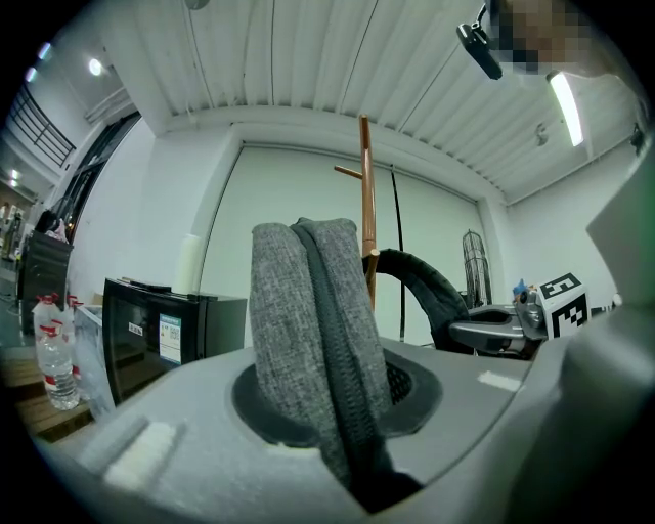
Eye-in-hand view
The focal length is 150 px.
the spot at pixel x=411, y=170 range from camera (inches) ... 66.2
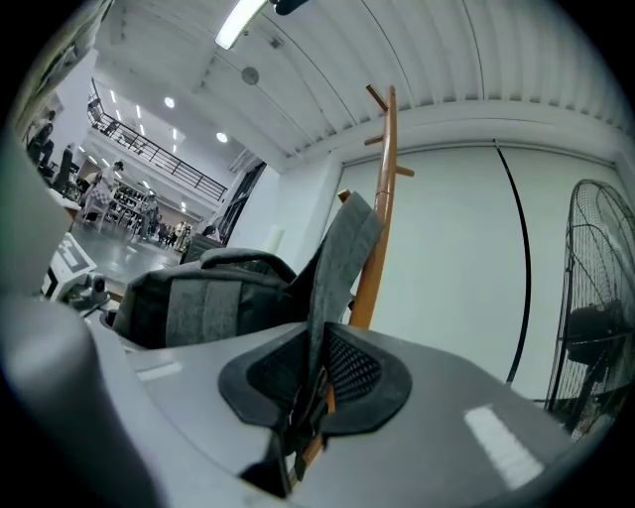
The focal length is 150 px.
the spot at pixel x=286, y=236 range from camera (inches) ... 64.7
